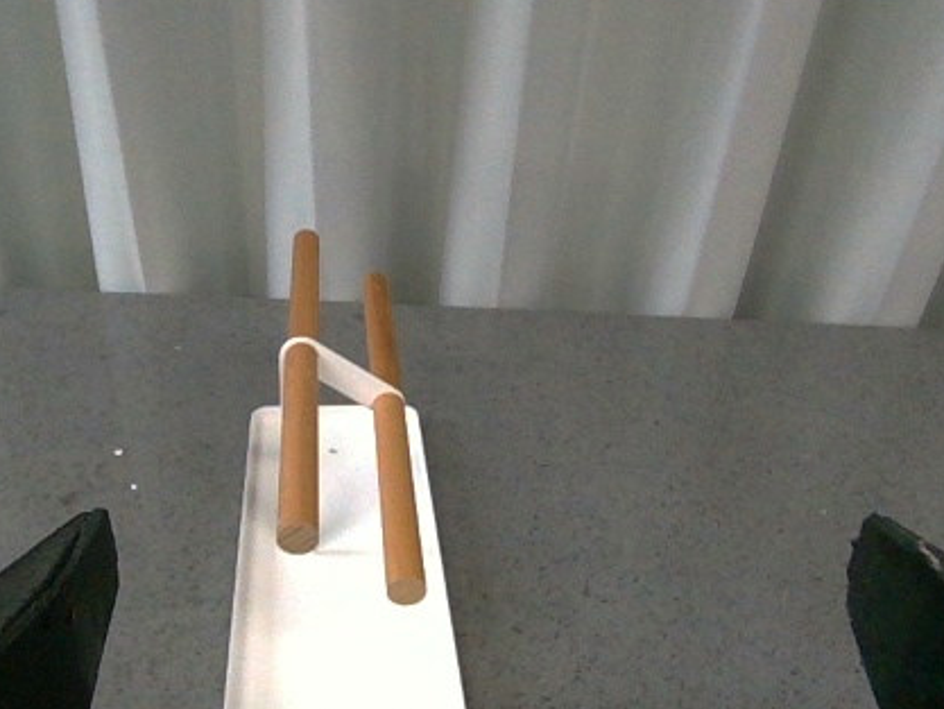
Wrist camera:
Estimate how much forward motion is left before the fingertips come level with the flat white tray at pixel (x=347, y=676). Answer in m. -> 0.208 m
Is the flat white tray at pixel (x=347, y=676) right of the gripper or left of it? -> left
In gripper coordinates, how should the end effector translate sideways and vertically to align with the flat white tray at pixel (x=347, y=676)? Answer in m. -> left: 0.028 m, then down: 0.263 m
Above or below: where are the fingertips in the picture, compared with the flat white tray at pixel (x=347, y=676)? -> above
